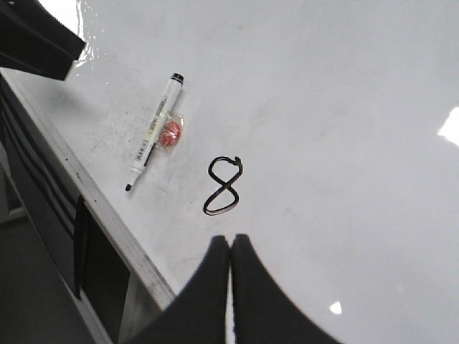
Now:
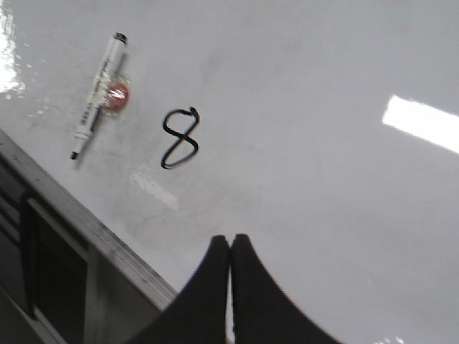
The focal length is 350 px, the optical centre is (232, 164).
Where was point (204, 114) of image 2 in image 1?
[248, 166]
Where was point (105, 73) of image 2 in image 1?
[161, 113]
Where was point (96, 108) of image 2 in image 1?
[150, 145]
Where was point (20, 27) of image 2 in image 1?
[89, 46]
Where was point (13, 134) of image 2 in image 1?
[77, 152]
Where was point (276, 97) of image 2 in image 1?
[319, 162]
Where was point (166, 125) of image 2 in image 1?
[211, 170]
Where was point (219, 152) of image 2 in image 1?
[258, 207]
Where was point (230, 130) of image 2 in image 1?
[271, 187]
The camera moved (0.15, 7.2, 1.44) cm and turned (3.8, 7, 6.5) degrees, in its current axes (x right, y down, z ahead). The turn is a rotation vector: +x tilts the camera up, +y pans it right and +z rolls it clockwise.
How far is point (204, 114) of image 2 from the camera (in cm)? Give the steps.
In image 1: (248, 166)
Lens distortion: small
Without the rotation = (248, 166) rotated by (-3.8, -7, -6.5) degrees = (207, 190)
Disparity in y = 190 - 114 = 76 px
Pixels from centre = 190 - 164 = 26 px
Depth = (focal length × move down - pixels from centre × move ahead) / disparity = (350 × 7.2 - 26 × 1.44) / 76 = (2520 - 37.44) / 76 = 2482.56 / 76 = 32.7 cm
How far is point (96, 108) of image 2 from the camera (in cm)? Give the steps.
In image 1: (150, 145)
Lens distortion: small
Without the rotation = (150, 145) rotated by (-3.8, -7, -6.5) degrees = (103, 180)
Disparity in y = 180 - 108 = 72 px
Pixels from centre = 180 - 164 = 16 px
Depth = (focal length × move down - pixels from centre × move ahead) / disparity = (350 × 7.2 - 16 × 1.44) / 72 = (2520 - 23.04) / 72 = 2496.96 / 72 = 34.7 cm
